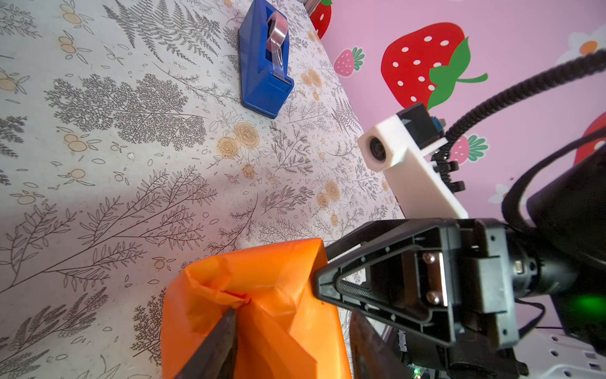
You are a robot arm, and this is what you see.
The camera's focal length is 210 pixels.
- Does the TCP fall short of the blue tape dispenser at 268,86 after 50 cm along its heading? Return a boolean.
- False
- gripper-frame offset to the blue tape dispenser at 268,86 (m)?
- Left 0.037 m, up 0.084 m, forward 0.261 m
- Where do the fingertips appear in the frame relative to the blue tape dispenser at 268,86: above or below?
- Below
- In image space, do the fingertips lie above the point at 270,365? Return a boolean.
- True
